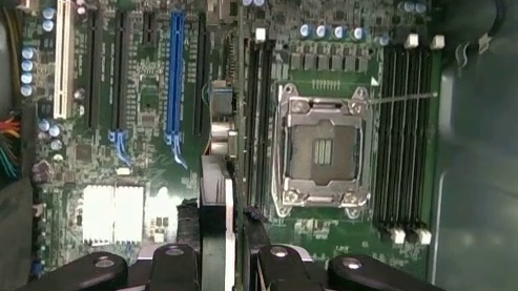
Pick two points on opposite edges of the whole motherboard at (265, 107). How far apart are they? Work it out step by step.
Actual size ≈ 30.7 cm
Opposite edges: (35, 107), (437, 107)
Size in pixels = 437 − 35 = 402 px
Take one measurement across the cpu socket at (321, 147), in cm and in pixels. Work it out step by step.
Actual size ≈ 8.2 cm
Opposite edges: (319, 204), (324, 97)
Size in pixels = √((324 − 319)² + (204 − 97)²) = 107 px
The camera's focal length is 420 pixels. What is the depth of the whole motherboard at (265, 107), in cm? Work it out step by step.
Depth = focal length × actual size / size in pixels = 420 × 30.7 / 402 = 32.1 cm
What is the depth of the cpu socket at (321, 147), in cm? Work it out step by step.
Depth = focal length × actual size / size in pixels = 420 × 8.2 / 107 = 32.2 cm
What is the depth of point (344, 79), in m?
0.316
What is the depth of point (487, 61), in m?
0.275
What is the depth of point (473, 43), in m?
0.287
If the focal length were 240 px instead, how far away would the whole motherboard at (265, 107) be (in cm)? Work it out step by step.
Depth = focal length × actual size / size in pixels = 240 × 30.7 / 402 = 18.3 cm
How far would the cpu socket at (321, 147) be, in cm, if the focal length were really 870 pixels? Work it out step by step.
Depth = focal length × actual size / size in pixels = 870 × 8.2 / 107 = 66.7 cm
